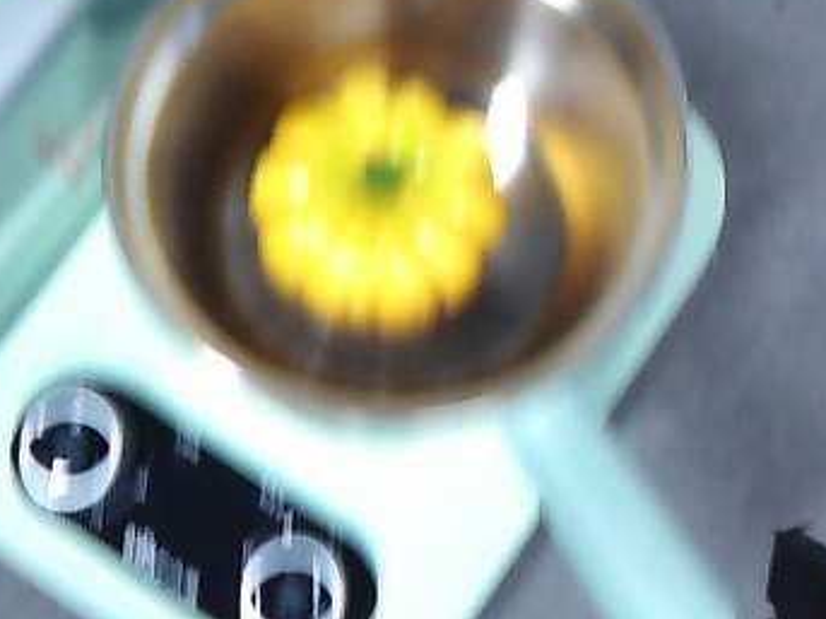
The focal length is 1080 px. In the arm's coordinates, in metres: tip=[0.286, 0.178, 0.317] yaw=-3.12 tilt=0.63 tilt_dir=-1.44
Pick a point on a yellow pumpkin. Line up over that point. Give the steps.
Yellow pumpkin: at (376, 201)
Spot straight below the gripper: (418, 583)
Offset right in the image: about -0.010 m
Offset up in the image: about 0.106 m
Image right, in the arm's axes = (cos(yaw), sin(yaw)) = (cos(-3.12), sin(-3.12)) = (-1.000, -0.022)
Image up, in the arm's axes = (-sin(yaw), cos(yaw)) = (0.022, -1.000)
Move = offset right * image right + offset up * image up = -0.010 * (-1.000, -0.022) + 0.106 * (0.022, -1.000) = (0.012, -0.106) m
New position = tip + move = (0.286, 0.178) + (0.012, -0.106) = (0.298, 0.072) m
Distance to move = sqrt(0.012^2 + (-0.106)^2) = 0.107 m
Lined up before the move (within 0.02 m)? 0.107 >= 0.02, so no
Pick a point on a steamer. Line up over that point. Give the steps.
Steamer: at (222, 254)
Spot straight below the gripper: (418, 583)
Offset right in the image: about -0.054 m
Offset up in the image: about 0.091 m
Image right, in the arm's axes = (cos(yaw), sin(yaw)) = (cos(-3.12), sin(-3.12)) = (-1.000, -0.022)
Image up, in the arm's axes = (-sin(yaw), cos(yaw)) = (0.022, -1.000)
Move = offset right * image right + offset up * image up = -0.054 * (-1.000, -0.022) + 0.091 * (0.022, -1.000) = (0.056, -0.090) m
New position = tip + move = (0.286, 0.178) + (0.056, -0.090) = (0.342, 0.088) m
Distance to move = sqrt(0.056^2 + (-0.090)^2) = 0.106 m
Lined up before the move (within 0.02 m)? 0.106 >= 0.02, so no
